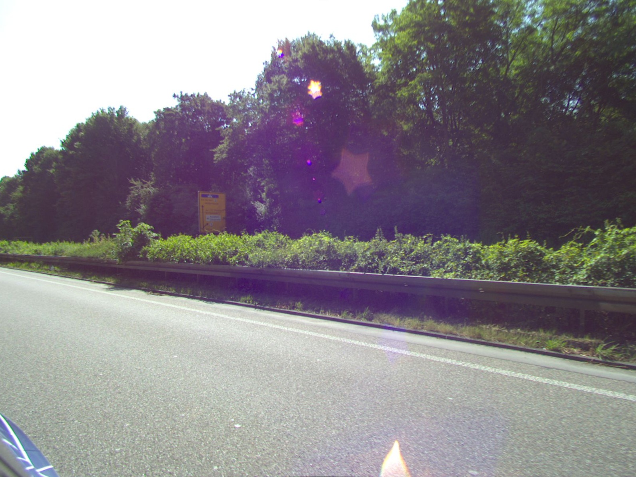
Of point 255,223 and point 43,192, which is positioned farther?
point 43,192

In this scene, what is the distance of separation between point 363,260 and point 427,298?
1.43 m

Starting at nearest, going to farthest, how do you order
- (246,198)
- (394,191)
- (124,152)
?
(394,191) → (246,198) → (124,152)

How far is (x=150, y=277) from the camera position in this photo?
1487 centimetres

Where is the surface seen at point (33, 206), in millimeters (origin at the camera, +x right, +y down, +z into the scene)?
(-54050, -5874, 76627)

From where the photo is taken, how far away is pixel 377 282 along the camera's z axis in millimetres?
7404

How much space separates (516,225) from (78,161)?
220ft

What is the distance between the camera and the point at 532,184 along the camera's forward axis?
21.2m

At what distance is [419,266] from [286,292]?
359 centimetres

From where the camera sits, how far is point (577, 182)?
19.9m

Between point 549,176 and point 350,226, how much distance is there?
13367 mm

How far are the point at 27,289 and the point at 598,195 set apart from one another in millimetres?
24540

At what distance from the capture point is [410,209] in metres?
26.2

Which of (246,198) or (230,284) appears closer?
(230,284)

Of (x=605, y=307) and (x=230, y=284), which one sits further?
(x=230, y=284)

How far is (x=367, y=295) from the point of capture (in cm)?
846

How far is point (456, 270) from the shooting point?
22.4ft

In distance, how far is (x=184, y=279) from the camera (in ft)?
41.3

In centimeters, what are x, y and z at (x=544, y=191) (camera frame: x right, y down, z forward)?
(1185, -238, 2048)

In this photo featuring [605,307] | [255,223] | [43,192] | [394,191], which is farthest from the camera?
[43,192]

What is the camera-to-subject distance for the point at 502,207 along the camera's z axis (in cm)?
2211

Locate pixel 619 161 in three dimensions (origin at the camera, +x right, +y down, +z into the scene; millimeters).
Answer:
(14947, -3676, 19315)

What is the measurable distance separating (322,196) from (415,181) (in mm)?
9463
